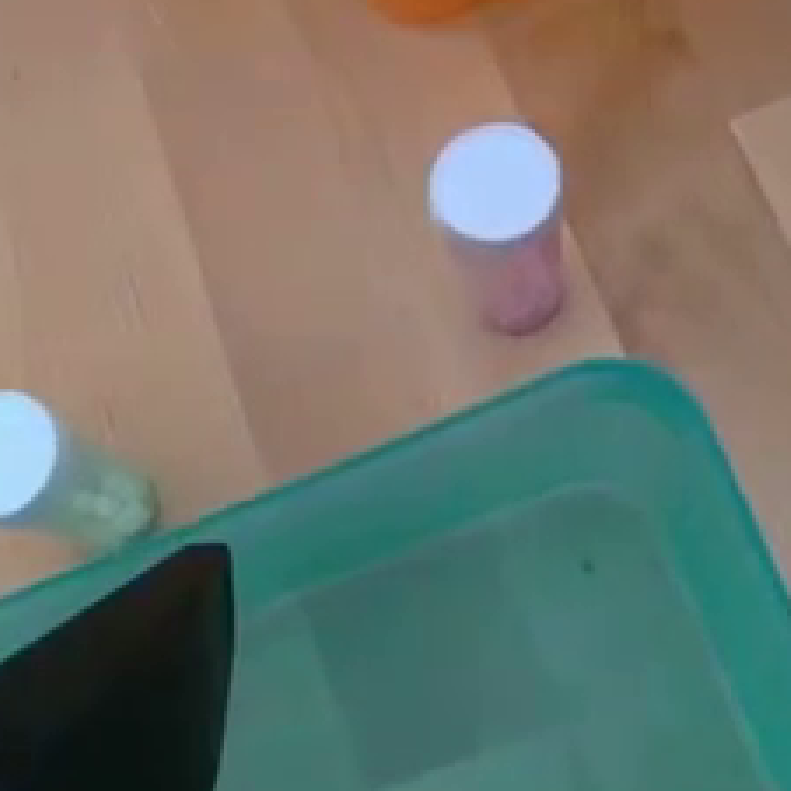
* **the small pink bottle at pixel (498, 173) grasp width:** 2.3 cm
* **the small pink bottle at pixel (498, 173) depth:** 22.8 cm
